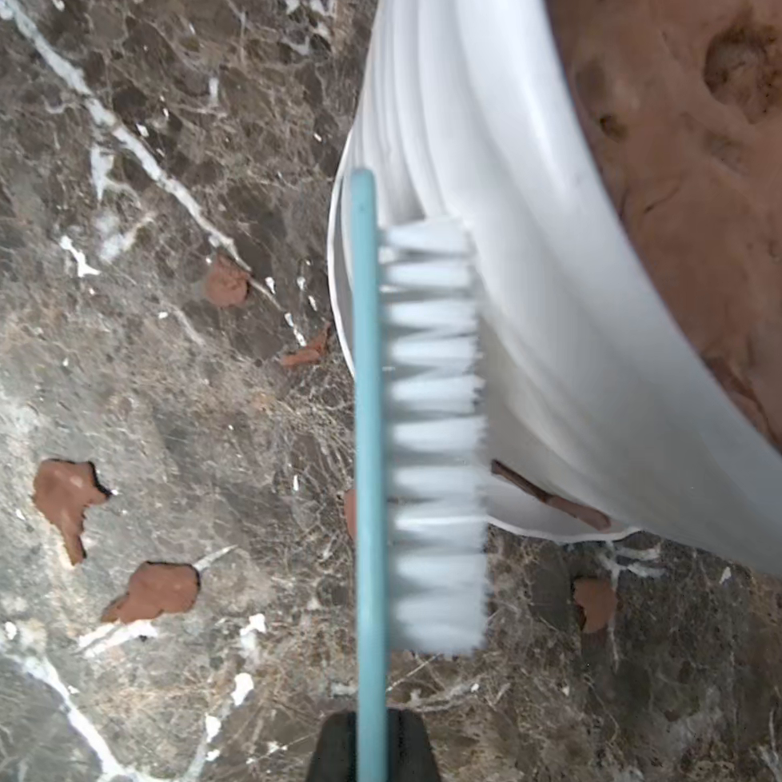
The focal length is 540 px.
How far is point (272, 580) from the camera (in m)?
0.23
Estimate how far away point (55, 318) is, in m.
0.22
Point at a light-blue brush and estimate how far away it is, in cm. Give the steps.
Position in the image: (423, 467)
Edge pixels: (357, 496), (482, 494)
Span in the image = √((482 - 357)² + (496 - 494)²) = 125 px
Actual span ≈ 1.9 cm
Distance = focal length · actual span / span in the image = 540 · 1.9 / 125 = 8.2 cm
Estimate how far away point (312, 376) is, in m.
0.23
